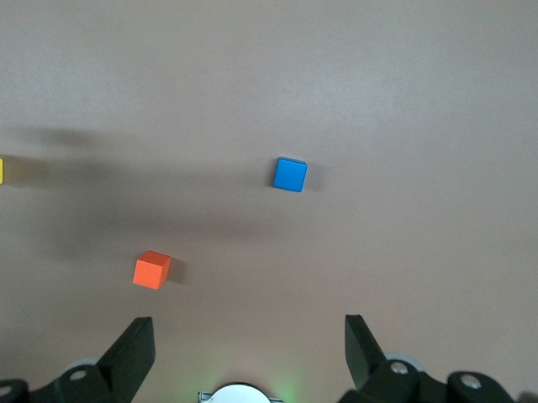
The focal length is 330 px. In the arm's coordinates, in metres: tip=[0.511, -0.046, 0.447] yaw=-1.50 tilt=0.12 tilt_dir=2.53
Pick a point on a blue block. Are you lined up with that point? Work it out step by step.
Blue block: at (290, 175)
Going straight down, the gripper lands at: (280, 188)
Error right in the picture ≈ 0.018 m
Error up in the picture ≈ 0.022 m
Picture right, in the arm's axes = (cos(yaw), sin(yaw)) = (cos(-1.50), sin(-1.50)) = (0.071, -0.997)
Picture up, in the arm's axes = (-sin(yaw), cos(yaw)) = (0.997, 0.071)
Move = error right × picture right + error up × picture up = 0.018 × (0.071, -0.997) + 0.022 × (0.997, 0.071) = (0.023, -0.016) m
New position = tip + move = (0.511, -0.046) + (0.023, -0.016) = (0.534, -0.062) m
Length of the move = √(0.023² + (-0.016)²) = 0.028 m
Lined up (within 0.02 m)? 0.028 ≥ 0.02, so no
